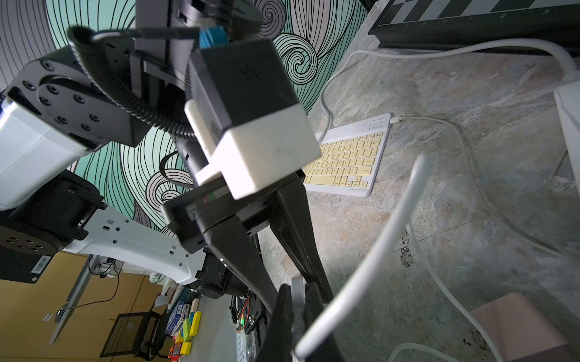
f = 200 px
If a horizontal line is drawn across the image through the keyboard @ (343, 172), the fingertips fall below it.
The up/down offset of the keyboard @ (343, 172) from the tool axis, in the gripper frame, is 7.7 cm down.
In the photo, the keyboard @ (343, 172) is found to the right of the gripper.
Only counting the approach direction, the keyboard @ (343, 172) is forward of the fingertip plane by 29.5 cm.
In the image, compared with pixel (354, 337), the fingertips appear higher.
